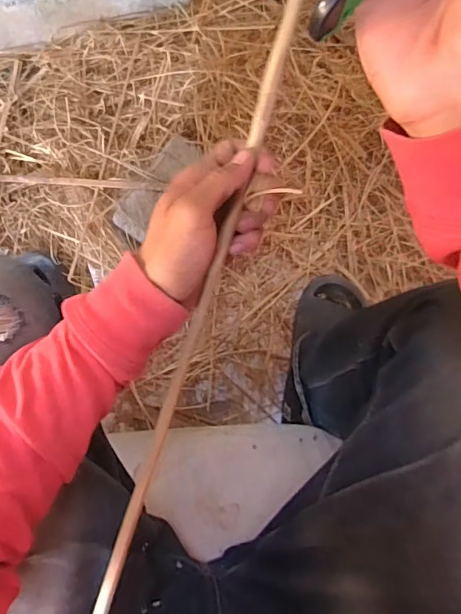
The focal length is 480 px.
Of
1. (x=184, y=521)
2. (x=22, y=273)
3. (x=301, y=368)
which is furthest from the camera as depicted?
(x=301, y=368)

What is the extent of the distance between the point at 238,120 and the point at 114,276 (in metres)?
0.639

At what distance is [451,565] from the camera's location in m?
0.412

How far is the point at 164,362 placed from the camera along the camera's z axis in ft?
2.820

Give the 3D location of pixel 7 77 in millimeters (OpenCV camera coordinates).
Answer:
(-445, -459, 829)

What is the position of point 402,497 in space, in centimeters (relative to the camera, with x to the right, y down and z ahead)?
(12.0, 13.1, 40.4)

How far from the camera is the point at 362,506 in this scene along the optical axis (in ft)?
1.399

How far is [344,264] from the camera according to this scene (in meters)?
0.911

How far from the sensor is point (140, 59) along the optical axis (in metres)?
0.864

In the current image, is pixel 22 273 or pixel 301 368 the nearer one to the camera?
pixel 22 273

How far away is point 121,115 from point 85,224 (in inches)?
9.22

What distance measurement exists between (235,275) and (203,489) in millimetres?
373

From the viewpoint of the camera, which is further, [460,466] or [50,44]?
[50,44]

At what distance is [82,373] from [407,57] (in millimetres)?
257

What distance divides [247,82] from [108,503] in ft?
2.428

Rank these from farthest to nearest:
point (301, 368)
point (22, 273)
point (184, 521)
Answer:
1. point (301, 368)
2. point (184, 521)
3. point (22, 273)

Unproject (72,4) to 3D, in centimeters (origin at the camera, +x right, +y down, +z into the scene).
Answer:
(-28.8, -55.3, 75.0)

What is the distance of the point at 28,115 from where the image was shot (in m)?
0.824

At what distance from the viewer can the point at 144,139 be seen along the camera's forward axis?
0.866m

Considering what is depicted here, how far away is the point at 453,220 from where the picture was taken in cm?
27.0

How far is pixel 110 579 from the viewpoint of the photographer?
0.395m

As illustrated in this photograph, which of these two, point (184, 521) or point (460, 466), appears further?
point (184, 521)

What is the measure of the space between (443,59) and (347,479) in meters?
0.334
